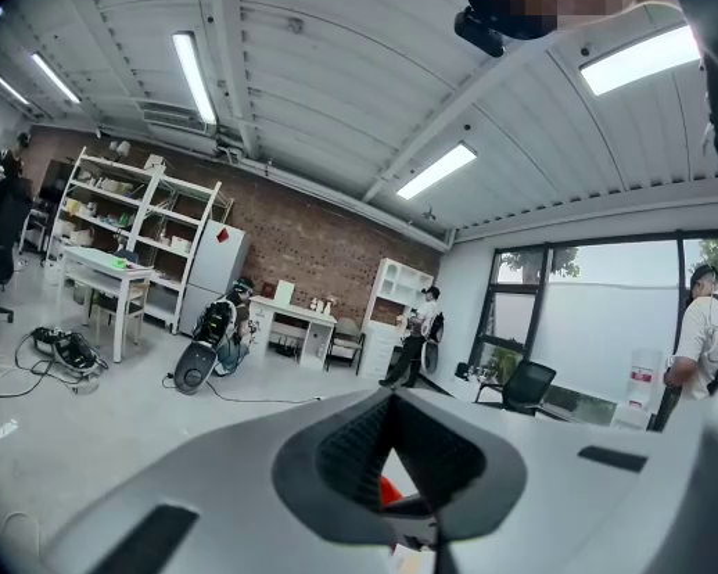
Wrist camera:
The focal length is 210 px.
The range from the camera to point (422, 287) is 3.583 meters.
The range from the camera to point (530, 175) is 1.584 meters.
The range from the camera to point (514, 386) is 1.622 meters.
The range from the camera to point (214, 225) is 2.320 meters.
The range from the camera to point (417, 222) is 3.772 meters.
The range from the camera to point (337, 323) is 3.201 meters.
